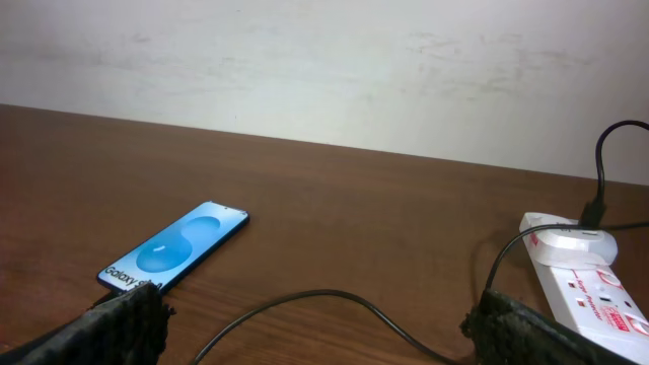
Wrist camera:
Question: In which lateral direction, left or right, does the phone sit relative to the gripper?
Answer: left

Question: How far forward is the phone, measured from the fingertips along where the gripper points, in millimetres?
Answer: 205

